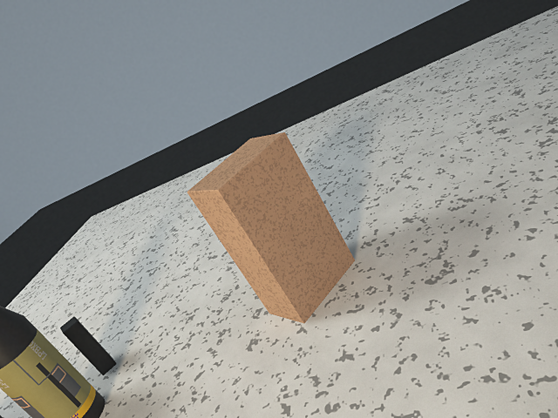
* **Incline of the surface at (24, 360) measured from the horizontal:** 90 deg
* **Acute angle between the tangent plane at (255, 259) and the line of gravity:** 0 deg
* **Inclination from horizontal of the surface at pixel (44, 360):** 90 deg
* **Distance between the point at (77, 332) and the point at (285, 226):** 25.8 cm
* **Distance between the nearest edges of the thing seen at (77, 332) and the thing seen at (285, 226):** 19.2 cm
